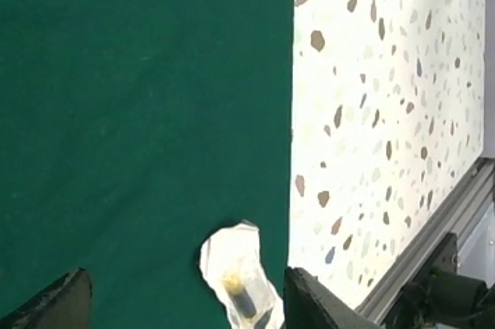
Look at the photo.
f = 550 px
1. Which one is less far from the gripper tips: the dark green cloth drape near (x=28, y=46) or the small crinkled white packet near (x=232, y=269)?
dark green cloth drape
